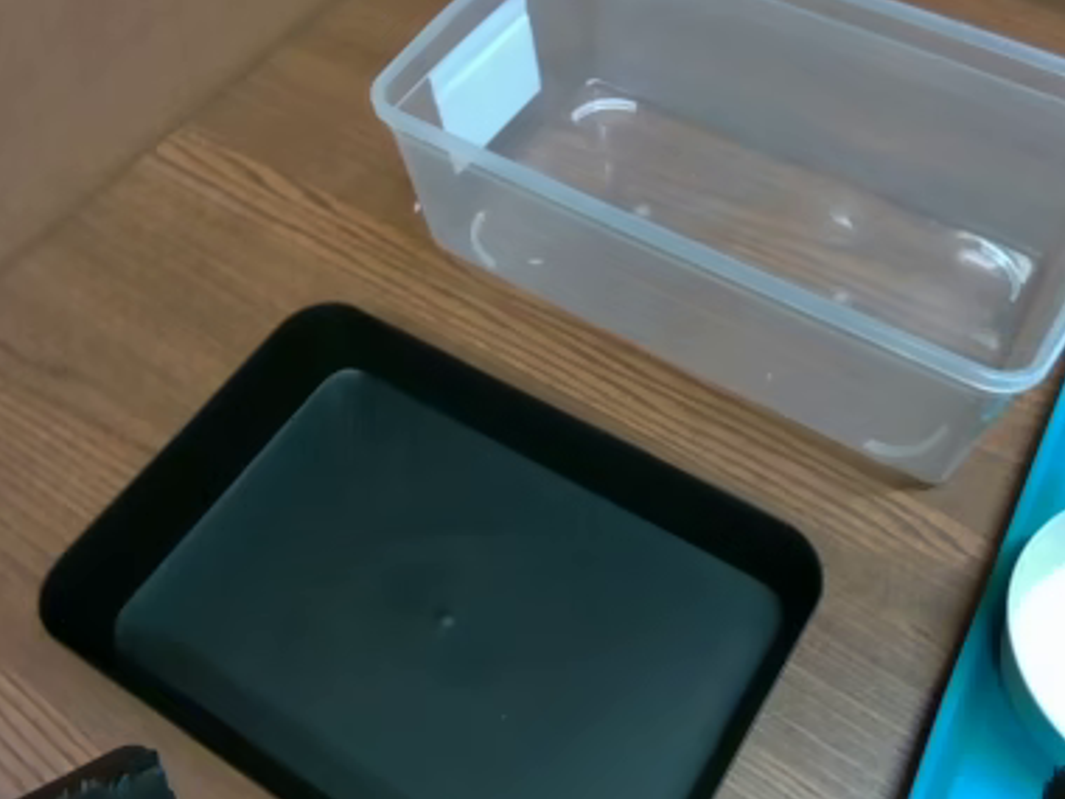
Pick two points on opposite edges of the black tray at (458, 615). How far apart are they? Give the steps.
Real size ≈ 27.1 cm
Edges: (148, 471), (716, 781)
Size in the image = sqrt((716 - 148)^2 + (781 - 471)^2) = 647 px
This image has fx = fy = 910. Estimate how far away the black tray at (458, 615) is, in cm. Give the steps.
Depth = focal length * real size / size in the image = 910 * 27.1 / 647 = 38.1 cm
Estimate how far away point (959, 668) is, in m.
0.36
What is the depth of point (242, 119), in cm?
55.1
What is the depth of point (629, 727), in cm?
36.4
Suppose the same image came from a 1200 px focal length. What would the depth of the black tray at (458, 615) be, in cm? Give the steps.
Depth = focal length * real size / size in the image = 1200 * 27.1 / 647 = 50.3 cm
